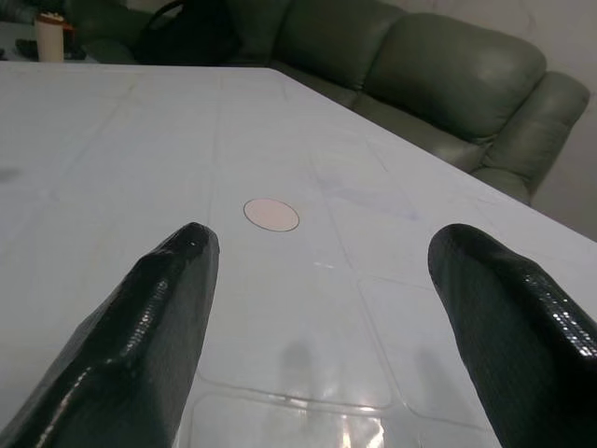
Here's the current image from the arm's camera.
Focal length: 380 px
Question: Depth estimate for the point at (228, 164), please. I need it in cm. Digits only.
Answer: 40.2

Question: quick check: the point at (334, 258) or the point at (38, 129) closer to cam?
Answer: point at (334, 258)

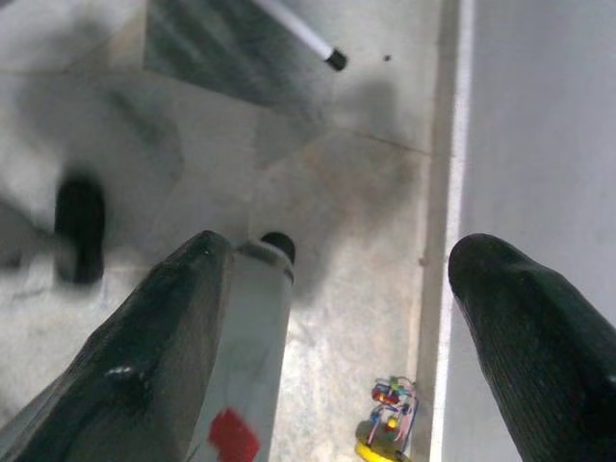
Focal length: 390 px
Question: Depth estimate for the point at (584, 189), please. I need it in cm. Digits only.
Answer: 31.9

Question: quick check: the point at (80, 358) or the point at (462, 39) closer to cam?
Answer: point at (80, 358)

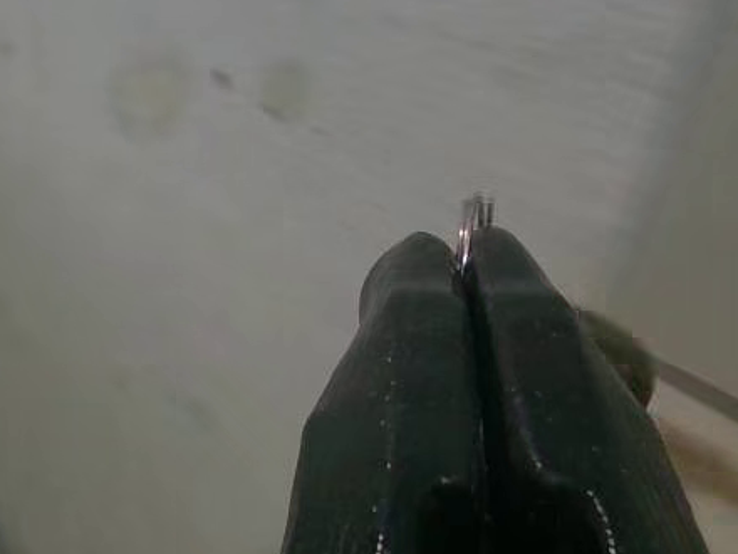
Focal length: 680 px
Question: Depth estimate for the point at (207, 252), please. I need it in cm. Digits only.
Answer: 32.1

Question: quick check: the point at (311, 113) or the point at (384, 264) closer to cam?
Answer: point at (384, 264)

